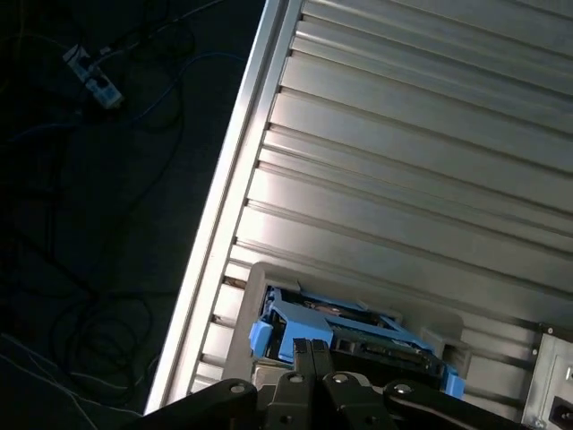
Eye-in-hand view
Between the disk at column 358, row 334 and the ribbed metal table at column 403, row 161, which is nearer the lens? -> The disk.
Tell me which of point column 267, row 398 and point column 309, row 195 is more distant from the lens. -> Point column 309, row 195.
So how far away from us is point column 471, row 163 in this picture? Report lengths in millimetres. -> Roughly 361 mm.
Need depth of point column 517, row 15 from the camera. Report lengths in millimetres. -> Roughly 370 mm.
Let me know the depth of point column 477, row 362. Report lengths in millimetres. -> Roughly 354 mm.
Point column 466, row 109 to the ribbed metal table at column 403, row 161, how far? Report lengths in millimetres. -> Roughly 87 mm.
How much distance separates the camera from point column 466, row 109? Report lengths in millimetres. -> Roughly 363 mm.
